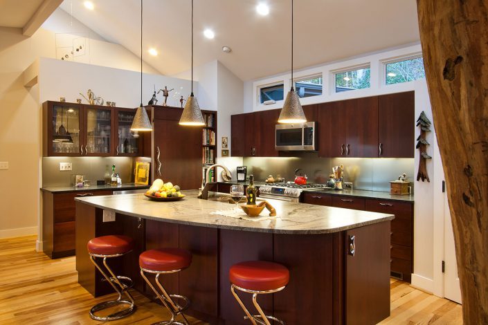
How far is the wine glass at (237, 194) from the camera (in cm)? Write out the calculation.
Opposite edges: (236, 183), (236, 203)
Real size ≈ 16.6 cm
Size in pixels = 203 - 183 = 20 px
Focal length ≈ 350 px
Distance from the camera = focal length · real size / size in pixels = 350 · 16.6 / 20 = 290.5 cm
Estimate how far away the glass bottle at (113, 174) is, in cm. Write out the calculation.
Opposite edges: (114, 164), (114, 184)
Real size ≈ 32.3 cm
Size in pixels = 184 - 164 = 20 px
Distance from the camera = focal length · real size / size in pixels = 350 · 32.3 / 20 = 565.2 cm
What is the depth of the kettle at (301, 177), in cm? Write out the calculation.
Opposite edges: (300, 168), (300, 185)
Real size ≈ 25.7 cm
Size in pixels = 185 - 168 = 17 px
Distance from the camera = focal length · real size / size in pixels = 350 · 25.7 / 17 = 529.1 cm
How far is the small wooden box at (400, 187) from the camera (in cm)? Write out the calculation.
Opposite edges: (390, 188), (410, 188)
Real size ≈ 24.3 cm
Size in pixels = 410 - 390 = 20 px
Distance from the camera = focal length · real size / size in pixels = 350 · 24.3 / 20 = 425.2 cm
